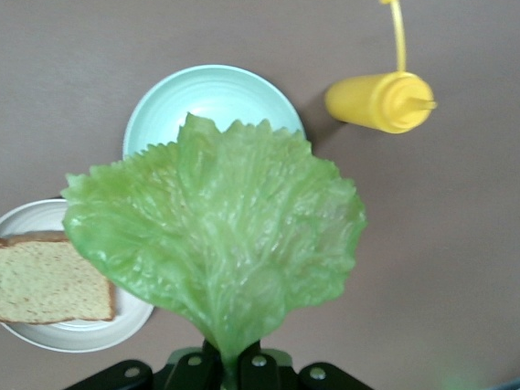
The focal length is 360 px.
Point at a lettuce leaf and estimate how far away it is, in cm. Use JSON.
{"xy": [217, 233], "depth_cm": 12.6}
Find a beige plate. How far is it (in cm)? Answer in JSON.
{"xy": [75, 333], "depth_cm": 43.8}
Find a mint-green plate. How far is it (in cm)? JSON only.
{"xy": [213, 91], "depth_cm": 38.4}
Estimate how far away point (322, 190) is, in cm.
13.4
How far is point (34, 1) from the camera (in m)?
0.349
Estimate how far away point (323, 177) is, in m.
0.134
